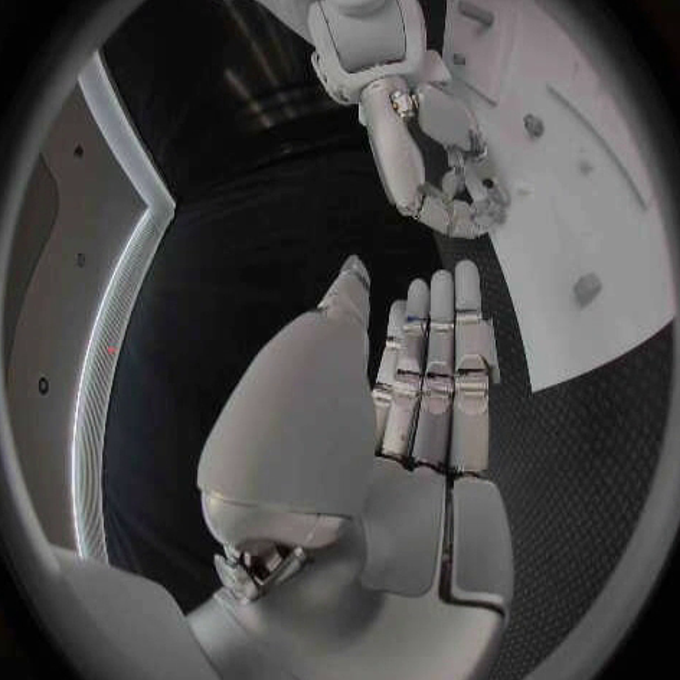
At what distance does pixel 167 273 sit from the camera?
0.994m

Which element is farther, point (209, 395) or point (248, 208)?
point (248, 208)

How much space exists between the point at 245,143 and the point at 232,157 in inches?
6.57

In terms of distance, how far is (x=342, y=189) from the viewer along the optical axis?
106.3cm

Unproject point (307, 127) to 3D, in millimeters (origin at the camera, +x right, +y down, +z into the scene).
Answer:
(-236, -1235, 1100)

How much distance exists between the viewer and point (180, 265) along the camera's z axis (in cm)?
99.5

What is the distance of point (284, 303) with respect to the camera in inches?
32.58

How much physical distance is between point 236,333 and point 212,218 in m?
0.850

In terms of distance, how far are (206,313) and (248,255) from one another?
0.324 metres

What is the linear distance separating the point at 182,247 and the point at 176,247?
0.076 m

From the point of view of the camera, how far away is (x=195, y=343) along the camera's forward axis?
0.811 meters

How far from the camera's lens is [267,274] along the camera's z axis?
89.1cm

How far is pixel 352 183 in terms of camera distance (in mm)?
1076

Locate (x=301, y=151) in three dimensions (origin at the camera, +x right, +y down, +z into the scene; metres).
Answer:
(-0.295, -1.159, 1.238)

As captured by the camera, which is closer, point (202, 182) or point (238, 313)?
point (238, 313)

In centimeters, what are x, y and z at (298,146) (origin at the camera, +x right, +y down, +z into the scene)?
(-31.4, -118.5, 120.9)

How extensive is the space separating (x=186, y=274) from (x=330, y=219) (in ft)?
2.971

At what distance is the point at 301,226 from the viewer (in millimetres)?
975

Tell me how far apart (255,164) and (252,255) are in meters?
0.837

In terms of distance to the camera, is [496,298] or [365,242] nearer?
[496,298]

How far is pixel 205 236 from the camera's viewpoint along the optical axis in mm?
1053

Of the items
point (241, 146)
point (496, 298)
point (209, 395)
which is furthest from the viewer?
point (241, 146)

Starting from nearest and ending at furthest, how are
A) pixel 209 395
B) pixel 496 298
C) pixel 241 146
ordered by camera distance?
pixel 496 298
pixel 209 395
pixel 241 146
